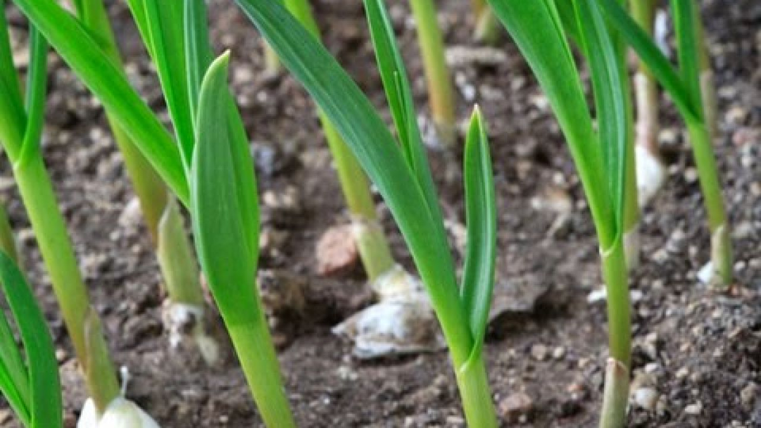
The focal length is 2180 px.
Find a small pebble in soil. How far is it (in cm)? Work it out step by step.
Location: (336, 251)
Edges: (328, 276), (345, 224)
Apparent size = sqrt((345 - 328)^2 + (276 - 224)^2) = 55 px
True size ≈ 1.6 cm
Depth = focal length * true size / apparent size = 2180 * 1.6 / 55 = 63.4 cm
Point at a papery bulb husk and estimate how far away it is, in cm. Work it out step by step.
Location: (115, 416)
Edges: (80, 415), (157, 423)
Apparent size = sqrt((157 - 80)^2 + (423 - 415)^2) = 77 px
True size ≈ 2.0 cm
Depth = focal length * true size / apparent size = 2180 * 2.0 / 77 = 56.6 cm
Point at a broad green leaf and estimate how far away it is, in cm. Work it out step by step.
Location: (225, 200)
Edges: (212, 63), (234, 324)
Apparent size = sqrt((234 - 212)^2 + (324 - 63)^2) = 262 px
True size ≈ 5.8 cm
Depth = focal length * true size / apparent size = 2180 * 5.8 / 262 = 48.3 cm
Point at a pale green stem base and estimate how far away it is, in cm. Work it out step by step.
Location: (64, 270)
Edges: (27, 163), (107, 402)
Apparent size = sqrt((107 - 27)^2 + (402 - 163)^2) = 252 px
True size ≈ 6.5 cm
Depth = focal length * true size / apparent size = 2180 * 6.5 / 252 = 56.2 cm
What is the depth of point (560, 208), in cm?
68.6
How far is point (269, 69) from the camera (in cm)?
76.2
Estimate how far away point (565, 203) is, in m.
0.69
